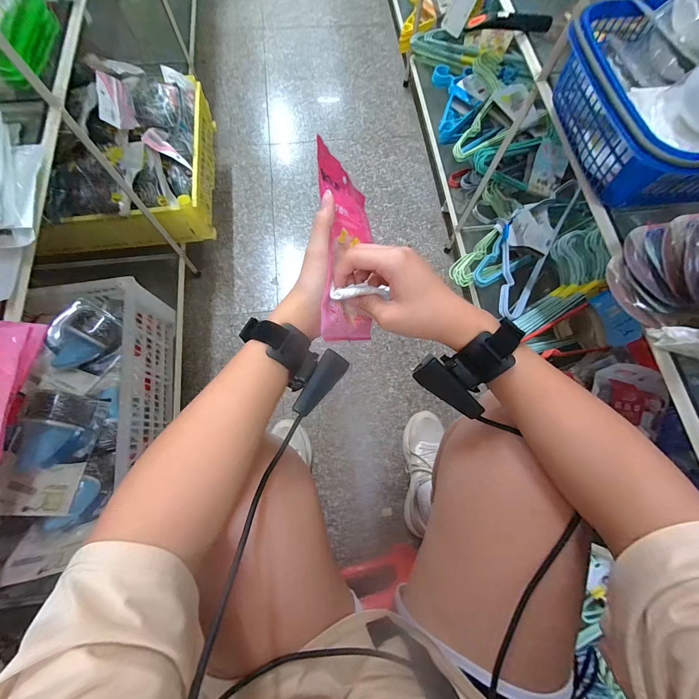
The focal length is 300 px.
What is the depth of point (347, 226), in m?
0.33
